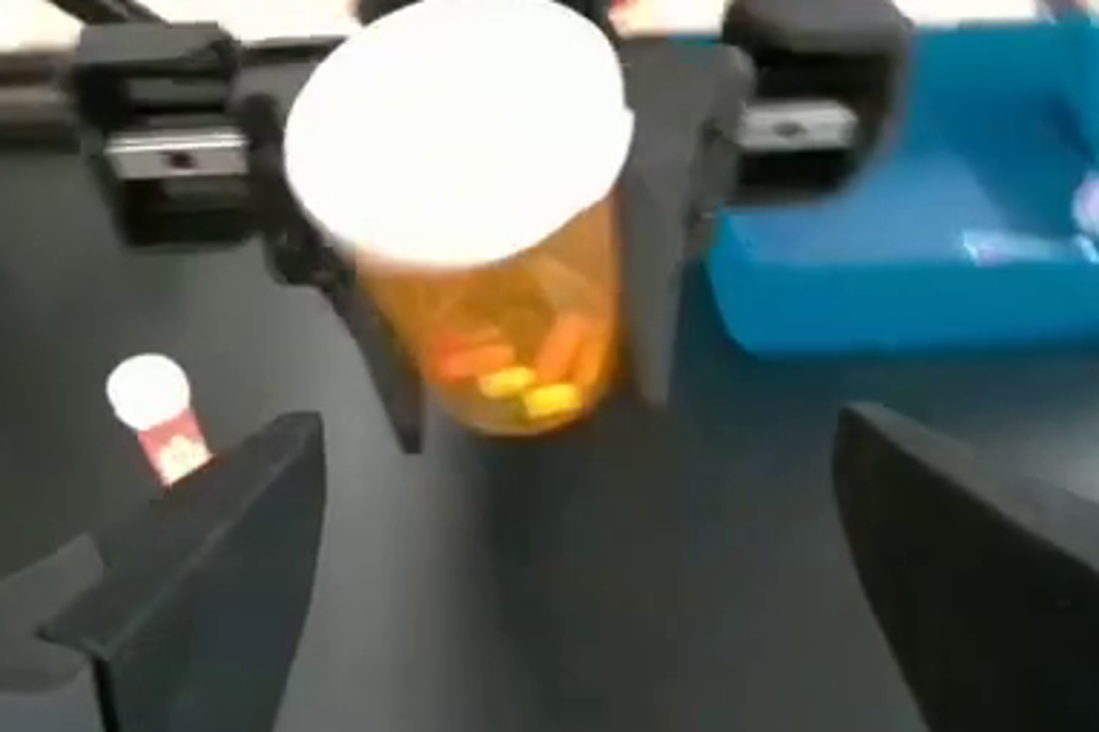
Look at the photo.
Give me the width of the white round cap at (x=454, y=147), please.
Answer:
4.6 cm
Compute the depth of the white round cap at (x=454, y=147) in camera coordinates.
Answer:
12.4 cm
